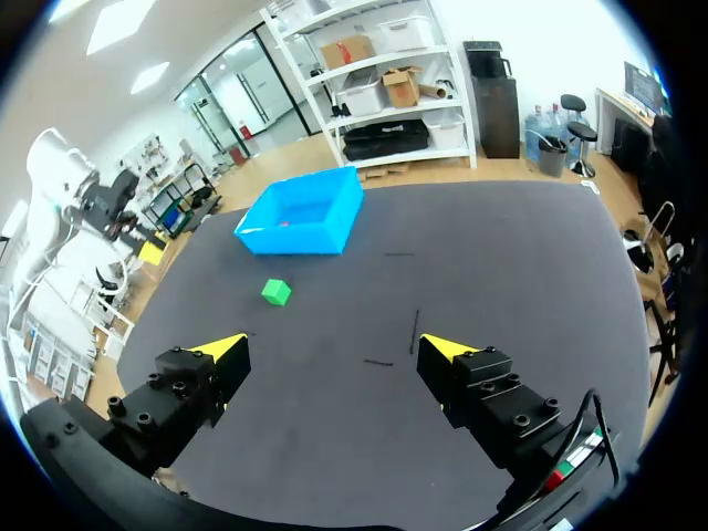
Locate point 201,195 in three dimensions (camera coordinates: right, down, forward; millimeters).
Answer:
(-2238, -1009, 3186)

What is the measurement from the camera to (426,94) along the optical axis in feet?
4.419

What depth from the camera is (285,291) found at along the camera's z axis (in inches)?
14.37

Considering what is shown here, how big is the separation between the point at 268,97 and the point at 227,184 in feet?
5.419

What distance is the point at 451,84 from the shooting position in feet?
4.182

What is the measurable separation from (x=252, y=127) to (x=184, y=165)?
5.428 feet

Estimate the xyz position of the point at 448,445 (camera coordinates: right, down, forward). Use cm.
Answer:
(10.6, 18.6, 15.8)

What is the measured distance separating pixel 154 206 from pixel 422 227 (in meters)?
4.506

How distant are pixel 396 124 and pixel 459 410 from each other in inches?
81.95

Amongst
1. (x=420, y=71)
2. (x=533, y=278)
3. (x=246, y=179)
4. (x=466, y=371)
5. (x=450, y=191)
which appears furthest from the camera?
(x=246, y=179)

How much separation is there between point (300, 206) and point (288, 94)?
139.48 inches

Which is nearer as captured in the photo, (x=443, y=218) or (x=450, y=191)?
(x=443, y=218)

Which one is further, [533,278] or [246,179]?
[246,179]

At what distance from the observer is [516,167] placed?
4.382ft

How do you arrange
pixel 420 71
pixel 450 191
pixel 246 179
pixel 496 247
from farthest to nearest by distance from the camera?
pixel 246 179 → pixel 420 71 → pixel 450 191 → pixel 496 247

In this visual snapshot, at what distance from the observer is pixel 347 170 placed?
0.432 meters

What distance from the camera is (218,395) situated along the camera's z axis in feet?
0.219

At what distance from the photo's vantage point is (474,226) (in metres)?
0.322

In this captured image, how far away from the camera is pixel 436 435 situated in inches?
6.73

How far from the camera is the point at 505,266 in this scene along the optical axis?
0.259 meters

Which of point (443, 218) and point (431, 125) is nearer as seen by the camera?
point (443, 218)

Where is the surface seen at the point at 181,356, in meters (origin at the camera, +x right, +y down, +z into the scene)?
(-0.055, 0.034, 0.062)

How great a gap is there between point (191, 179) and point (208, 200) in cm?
72.9
